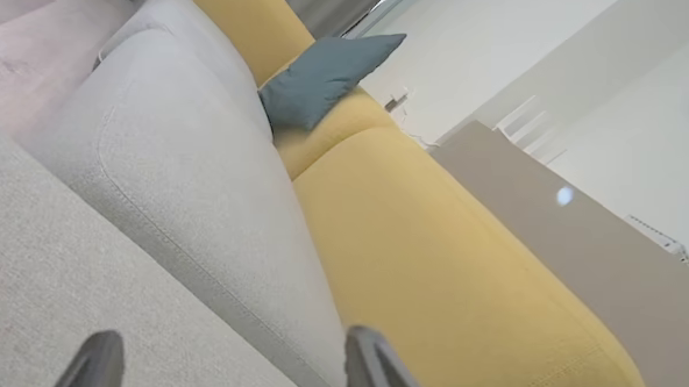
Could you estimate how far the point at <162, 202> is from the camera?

~65.2 cm

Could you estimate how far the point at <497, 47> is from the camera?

~237.4 cm

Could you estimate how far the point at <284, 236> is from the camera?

~99.8 cm

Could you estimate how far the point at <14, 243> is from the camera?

~30.4 cm

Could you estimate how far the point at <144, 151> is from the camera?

~69.9 cm

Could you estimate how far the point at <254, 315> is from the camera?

~69.9 cm

